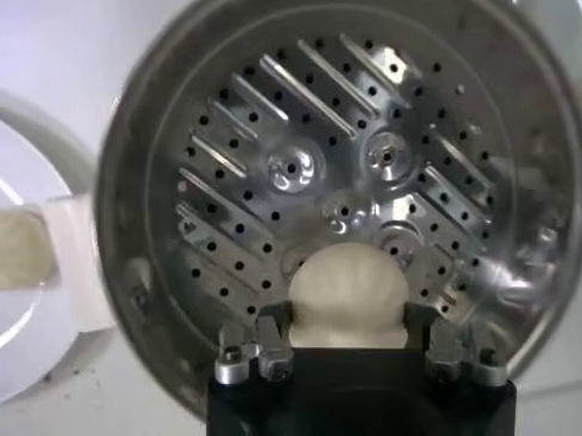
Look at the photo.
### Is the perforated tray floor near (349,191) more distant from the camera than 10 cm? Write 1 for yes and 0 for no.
1

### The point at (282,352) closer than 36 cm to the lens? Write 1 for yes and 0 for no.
1

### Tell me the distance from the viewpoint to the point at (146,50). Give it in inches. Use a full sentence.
The estimated depth of the point at (146,50) from the camera is 7.7 in.

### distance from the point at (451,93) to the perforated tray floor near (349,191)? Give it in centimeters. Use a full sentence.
A straight line from the point at (451,93) to the perforated tray floor near (349,191) would be 10.6 cm long.

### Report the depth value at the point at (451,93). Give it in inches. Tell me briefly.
The point at (451,93) is at a depth of 11.0 in.

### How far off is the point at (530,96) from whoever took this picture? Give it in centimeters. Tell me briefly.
The point at (530,96) sits 23.7 cm from the camera.

